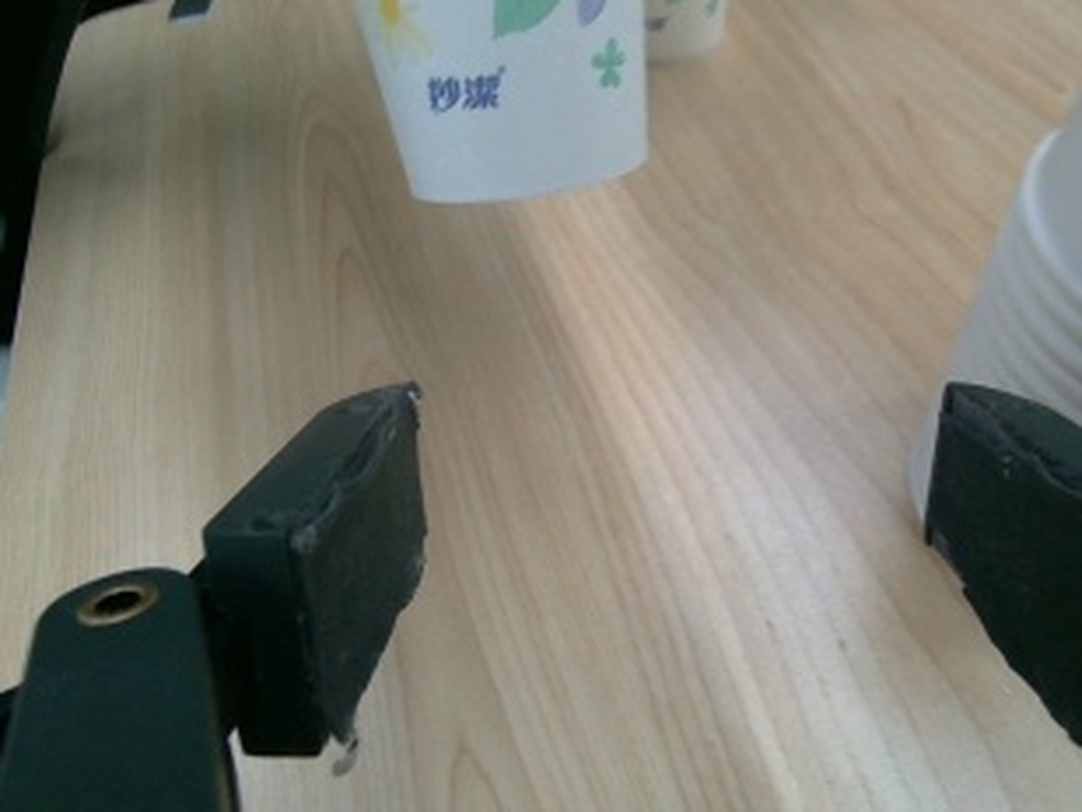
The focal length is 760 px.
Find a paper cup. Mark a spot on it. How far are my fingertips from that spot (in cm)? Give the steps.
Where the fingertips would meet: pixel (674, 449), depth ≈ 11.2 cm
Paper cup: pixel (505, 50), depth ≈ 13.9 cm
Ahead = object depth − fingertip depth = 13.9 − 11.2 = 2.7 cm
Right of the fingertips ≈ -2.9 cm
Down from the fingertips ≈ -7.1 cm
Distance = √(ahead² + right² + down²) = √(2.7² + (-2.9)² + (-7.1)²) = 8.1 cm
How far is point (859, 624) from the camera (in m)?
0.19
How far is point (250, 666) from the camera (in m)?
0.07
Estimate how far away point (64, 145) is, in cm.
34.9
